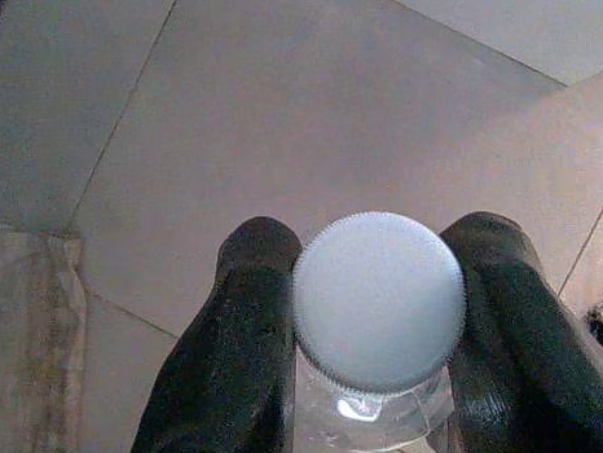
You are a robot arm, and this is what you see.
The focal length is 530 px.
camera range to the white cap at (377, 299) ... 79 mm.
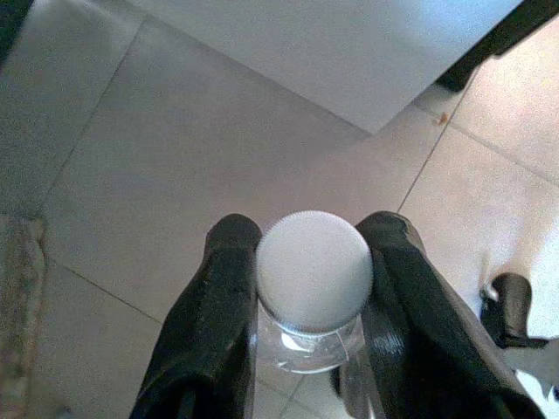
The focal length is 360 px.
camera range to the spot at (514, 179) ... 657 mm.
